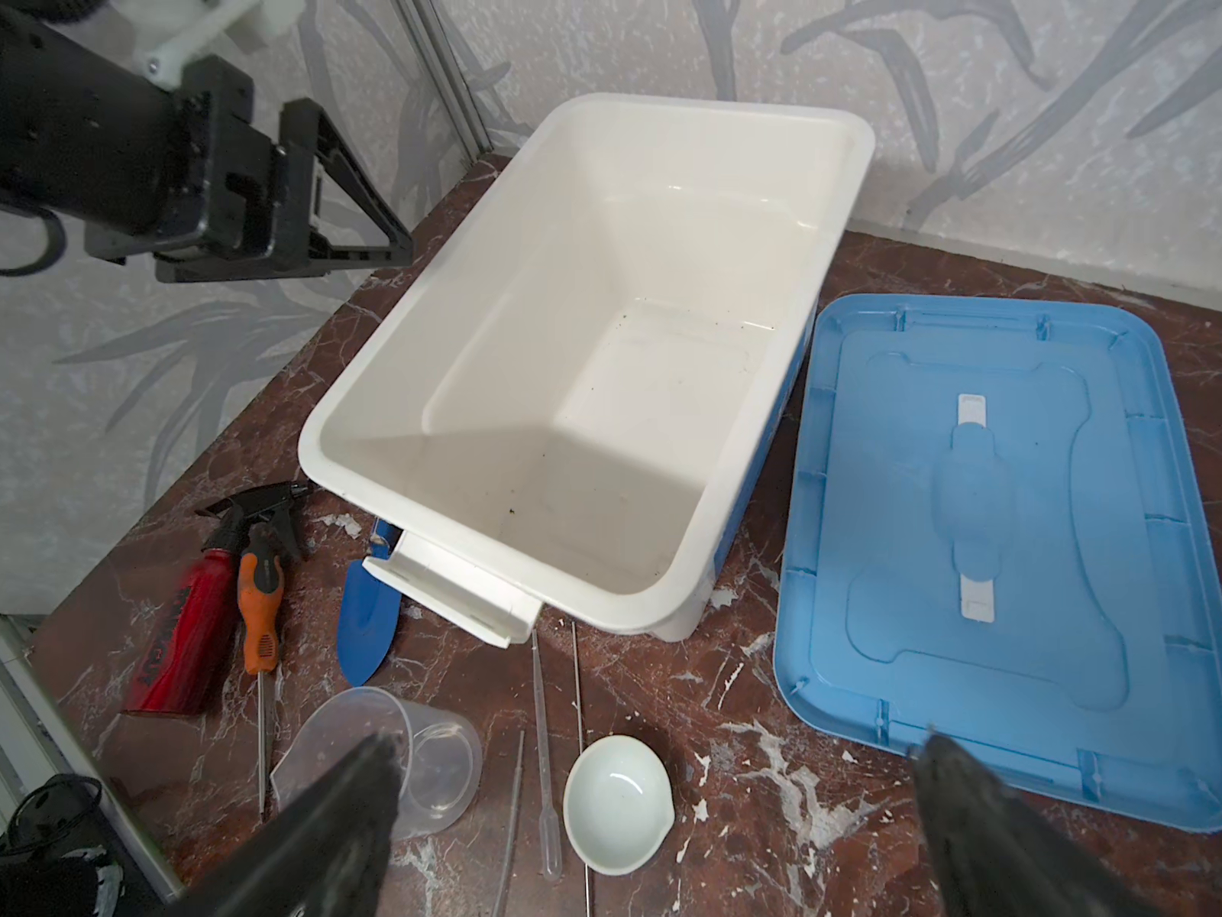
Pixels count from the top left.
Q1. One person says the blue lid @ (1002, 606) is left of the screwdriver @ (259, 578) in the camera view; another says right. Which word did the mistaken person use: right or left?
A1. left

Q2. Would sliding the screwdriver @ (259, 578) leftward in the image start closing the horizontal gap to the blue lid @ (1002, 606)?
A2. no

